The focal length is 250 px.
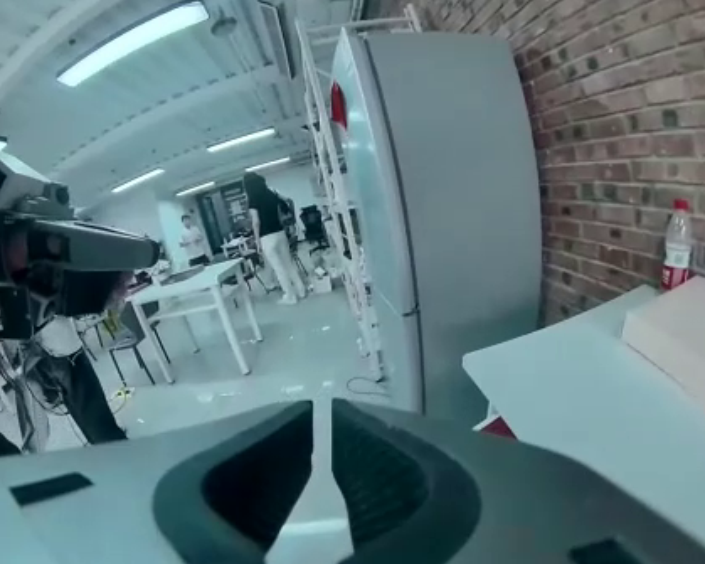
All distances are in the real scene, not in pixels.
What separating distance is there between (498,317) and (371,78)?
0.85 meters

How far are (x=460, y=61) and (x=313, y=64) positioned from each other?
72.6 centimetres

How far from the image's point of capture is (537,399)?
0.33 metres

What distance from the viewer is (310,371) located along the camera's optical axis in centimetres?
169.3

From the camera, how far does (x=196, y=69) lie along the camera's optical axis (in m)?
1.97

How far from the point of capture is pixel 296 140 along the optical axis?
3.87 meters

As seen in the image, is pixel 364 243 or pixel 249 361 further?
pixel 249 361

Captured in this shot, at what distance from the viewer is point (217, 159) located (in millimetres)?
3633

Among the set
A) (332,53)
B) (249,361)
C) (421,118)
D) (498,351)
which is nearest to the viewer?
(498,351)

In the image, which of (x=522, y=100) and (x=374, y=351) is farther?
(x=374, y=351)

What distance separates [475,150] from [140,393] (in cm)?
259.8

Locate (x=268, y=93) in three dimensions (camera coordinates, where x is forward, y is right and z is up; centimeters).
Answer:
(297.5, -112.0, 268.1)

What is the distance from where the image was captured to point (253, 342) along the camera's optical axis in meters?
2.20

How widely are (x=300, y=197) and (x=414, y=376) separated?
13.052 feet

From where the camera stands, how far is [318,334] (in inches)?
85.46

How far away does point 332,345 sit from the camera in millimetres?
1964

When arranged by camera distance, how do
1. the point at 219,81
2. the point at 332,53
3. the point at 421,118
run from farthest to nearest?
the point at 219,81 > the point at 332,53 > the point at 421,118

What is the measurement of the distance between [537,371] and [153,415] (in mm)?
2084

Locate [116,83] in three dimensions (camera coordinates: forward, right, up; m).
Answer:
(1.517, -2.321, 2.060)

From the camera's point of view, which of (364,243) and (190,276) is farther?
(190,276)

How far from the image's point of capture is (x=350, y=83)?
0.63 m

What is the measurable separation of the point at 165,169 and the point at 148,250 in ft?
15.89

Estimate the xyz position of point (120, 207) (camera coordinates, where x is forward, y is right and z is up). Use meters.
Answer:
(3.472, -4.248, 1.392)
